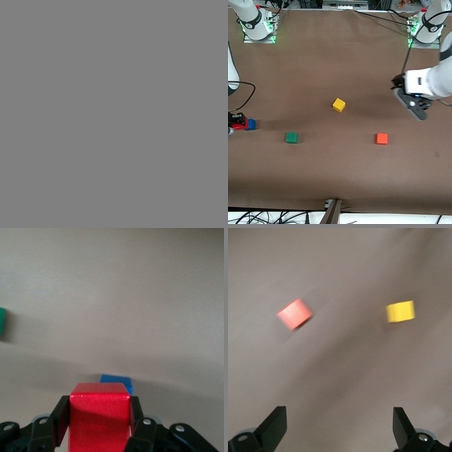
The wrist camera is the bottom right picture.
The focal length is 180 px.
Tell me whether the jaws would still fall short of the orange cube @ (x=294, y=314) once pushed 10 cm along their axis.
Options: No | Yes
Yes
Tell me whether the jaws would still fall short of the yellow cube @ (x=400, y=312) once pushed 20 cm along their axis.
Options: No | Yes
Yes
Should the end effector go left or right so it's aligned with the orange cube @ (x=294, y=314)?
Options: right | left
left
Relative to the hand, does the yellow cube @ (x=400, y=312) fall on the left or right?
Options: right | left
right
